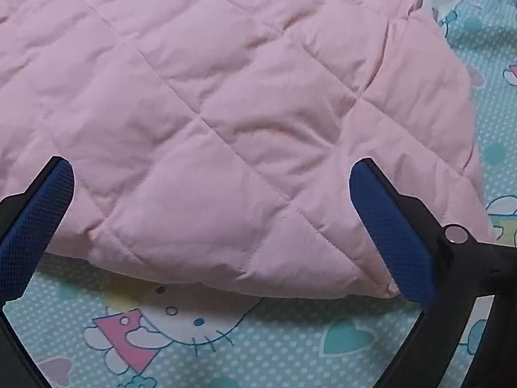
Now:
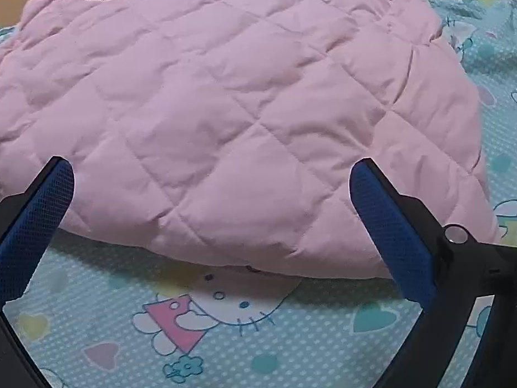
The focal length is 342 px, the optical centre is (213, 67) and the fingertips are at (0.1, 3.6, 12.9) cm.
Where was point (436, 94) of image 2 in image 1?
[418, 76]
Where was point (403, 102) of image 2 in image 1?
[377, 87]
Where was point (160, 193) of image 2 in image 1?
[89, 202]
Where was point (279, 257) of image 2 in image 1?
[227, 279]
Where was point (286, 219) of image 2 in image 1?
[231, 236]
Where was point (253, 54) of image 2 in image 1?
[195, 34]
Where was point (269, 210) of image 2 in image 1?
[210, 224]
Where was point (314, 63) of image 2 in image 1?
[268, 43]
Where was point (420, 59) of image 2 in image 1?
[397, 34]
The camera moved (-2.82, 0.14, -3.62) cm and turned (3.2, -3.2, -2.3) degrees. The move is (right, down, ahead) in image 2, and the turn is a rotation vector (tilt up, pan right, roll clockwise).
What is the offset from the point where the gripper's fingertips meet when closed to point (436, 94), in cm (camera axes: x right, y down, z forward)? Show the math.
Match in image 1: (418, 76)
Lens distortion: too large to triangulate
Depth by eye ≈ 20.6 cm
Right of the camera ≈ 16.0 cm
Down from the camera ≈ 1.9 cm
Offset = (right, down, depth) - fingertips = (16.0, 1.9, 20.6) - (0.1, 3.6, 12.9) = (15.9, -1.7, 7.7) cm
If I closed now, would that point be between the fingertips? no
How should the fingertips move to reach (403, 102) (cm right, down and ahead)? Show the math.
Match in image 1: (377, 87)
Lens distortion: too large to triangulate
Depth by eye ≈ 20.7 cm
Right of the camera ≈ 13.1 cm
Down from the camera ≈ 2.4 cm
Offset = (right, down, depth) - fingertips = (13.1, 2.4, 20.7) - (0.1, 3.6, 12.9) = (13.0, -1.2, 7.8) cm
If I closed now, would that point be between the fingertips? no
